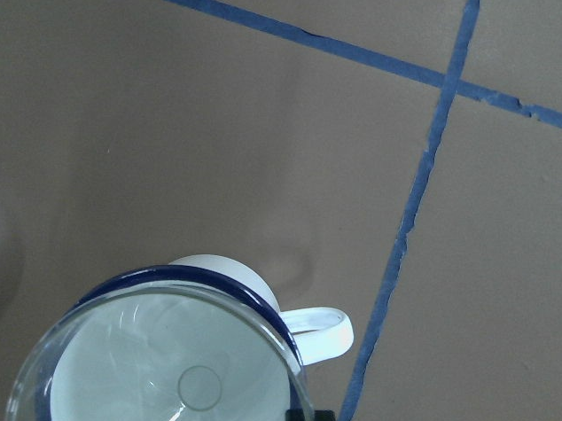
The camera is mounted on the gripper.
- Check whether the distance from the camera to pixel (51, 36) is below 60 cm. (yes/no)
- Yes
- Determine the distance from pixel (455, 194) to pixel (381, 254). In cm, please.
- 6 cm
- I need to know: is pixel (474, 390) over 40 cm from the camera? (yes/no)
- No
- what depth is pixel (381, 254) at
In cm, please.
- 27 cm
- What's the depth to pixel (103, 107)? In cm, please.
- 26 cm
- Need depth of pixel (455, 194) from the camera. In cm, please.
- 27 cm
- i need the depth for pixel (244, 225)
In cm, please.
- 26 cm
